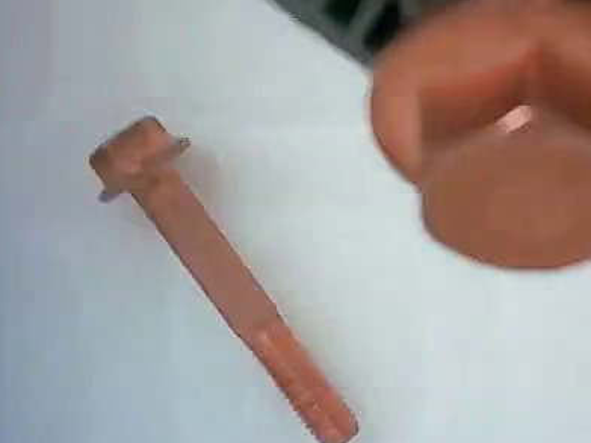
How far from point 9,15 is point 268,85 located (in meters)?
0.115

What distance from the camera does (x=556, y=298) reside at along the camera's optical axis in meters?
0.284

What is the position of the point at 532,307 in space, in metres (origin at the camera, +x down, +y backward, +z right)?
(0.036, -0.285, 0.100)

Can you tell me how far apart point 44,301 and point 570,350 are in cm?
22.6

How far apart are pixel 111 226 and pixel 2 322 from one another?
63mm

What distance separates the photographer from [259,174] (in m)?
0.297

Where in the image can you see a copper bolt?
(526, 129)

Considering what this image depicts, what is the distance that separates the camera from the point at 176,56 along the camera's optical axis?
300 mm

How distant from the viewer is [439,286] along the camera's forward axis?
289mm

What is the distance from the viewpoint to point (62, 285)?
0.995ft

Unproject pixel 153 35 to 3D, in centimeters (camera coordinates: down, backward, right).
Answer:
(-8.0, -30.1, -6.1)

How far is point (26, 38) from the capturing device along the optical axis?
1.002 ft

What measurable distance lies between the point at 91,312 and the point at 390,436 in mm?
139

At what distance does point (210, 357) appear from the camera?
0.975ft

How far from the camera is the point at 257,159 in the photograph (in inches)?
11.69
